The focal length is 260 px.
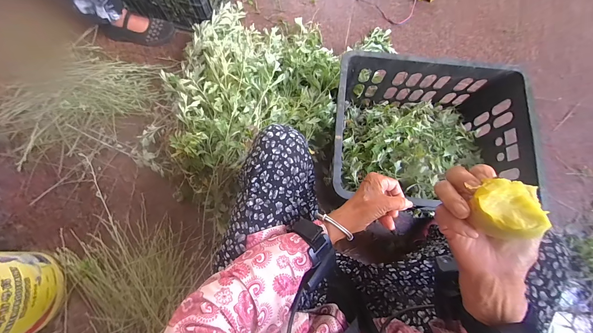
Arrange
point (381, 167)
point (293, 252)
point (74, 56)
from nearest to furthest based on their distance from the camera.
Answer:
point (293, 252), point (381, 167), point (74, 56)

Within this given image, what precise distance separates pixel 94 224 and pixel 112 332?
30.8cm

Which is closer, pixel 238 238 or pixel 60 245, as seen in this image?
pixel 238 238

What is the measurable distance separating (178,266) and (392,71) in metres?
0.78

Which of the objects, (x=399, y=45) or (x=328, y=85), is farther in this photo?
(x=399, y=45)

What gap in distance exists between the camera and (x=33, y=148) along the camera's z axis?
78.7 centimetres

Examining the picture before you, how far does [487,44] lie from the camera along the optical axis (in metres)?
0.95

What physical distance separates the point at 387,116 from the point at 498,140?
0.948 feet

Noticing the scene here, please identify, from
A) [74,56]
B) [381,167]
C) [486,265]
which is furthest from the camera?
[74,56]

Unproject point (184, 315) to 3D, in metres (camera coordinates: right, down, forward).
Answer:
(-0.118, 0.157, 0.270)

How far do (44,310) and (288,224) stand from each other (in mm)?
774

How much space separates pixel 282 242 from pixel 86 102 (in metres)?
0.85

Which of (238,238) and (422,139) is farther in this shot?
(422,139)

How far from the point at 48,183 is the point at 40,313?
36.9cm

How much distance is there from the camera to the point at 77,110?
0.80 metres

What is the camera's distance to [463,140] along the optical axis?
721 millimetres

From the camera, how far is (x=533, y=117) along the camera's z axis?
58.1cm

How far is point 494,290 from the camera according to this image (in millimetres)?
234

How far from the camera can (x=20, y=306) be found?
23.27 inches

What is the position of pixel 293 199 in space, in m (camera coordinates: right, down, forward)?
(-0.004, 0.048, 0.368)

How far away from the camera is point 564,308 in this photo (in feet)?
2.42

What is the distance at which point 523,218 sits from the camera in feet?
0.64

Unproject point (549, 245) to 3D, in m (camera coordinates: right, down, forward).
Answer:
(0.328, 0.103, 0.333)
